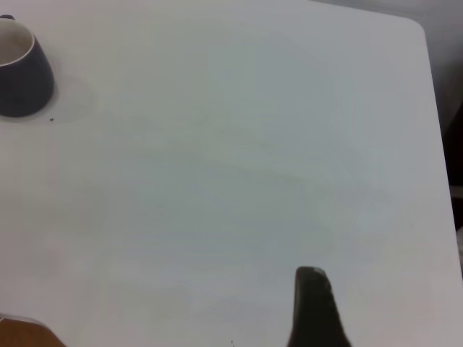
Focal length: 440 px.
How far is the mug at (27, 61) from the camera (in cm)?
51.6
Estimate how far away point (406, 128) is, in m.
0.60
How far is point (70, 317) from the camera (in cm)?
43.9
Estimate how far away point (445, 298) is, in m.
0.49
